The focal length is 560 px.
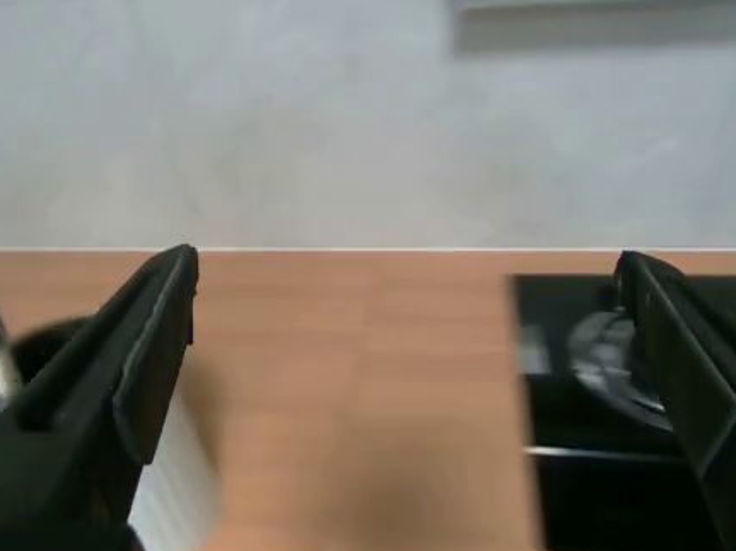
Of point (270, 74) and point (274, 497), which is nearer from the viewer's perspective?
point (274, 497)

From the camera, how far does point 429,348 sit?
2.322 ft

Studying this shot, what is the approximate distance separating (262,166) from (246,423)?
41.5 centimetres

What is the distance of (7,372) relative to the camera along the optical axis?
0.39m

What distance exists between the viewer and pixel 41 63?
2.659ft

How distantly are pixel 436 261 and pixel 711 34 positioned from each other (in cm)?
46.4

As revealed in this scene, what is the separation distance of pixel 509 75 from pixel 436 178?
0.18 m

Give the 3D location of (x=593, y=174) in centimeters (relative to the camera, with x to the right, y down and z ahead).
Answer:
(32.7, -14.6, 80.6)

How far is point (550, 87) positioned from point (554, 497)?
516 mm

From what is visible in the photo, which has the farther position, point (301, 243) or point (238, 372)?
point (301, 243)

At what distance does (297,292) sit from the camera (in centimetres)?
82.7

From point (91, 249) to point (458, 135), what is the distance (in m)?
0.68

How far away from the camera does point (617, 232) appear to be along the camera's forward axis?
0.86 m

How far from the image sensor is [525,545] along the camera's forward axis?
1.589ft

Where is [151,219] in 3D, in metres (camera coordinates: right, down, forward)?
(-0.372, -0.097, 0.952)

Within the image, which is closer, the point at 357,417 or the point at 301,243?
the point at 357,417

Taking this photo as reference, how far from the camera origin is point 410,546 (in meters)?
0.49

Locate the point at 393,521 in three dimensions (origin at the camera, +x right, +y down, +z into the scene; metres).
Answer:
(0.023, 0.227, 0.510)

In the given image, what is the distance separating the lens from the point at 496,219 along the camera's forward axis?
0.87m

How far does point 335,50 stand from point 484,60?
0.649 ft

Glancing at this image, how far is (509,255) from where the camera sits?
2.890ft
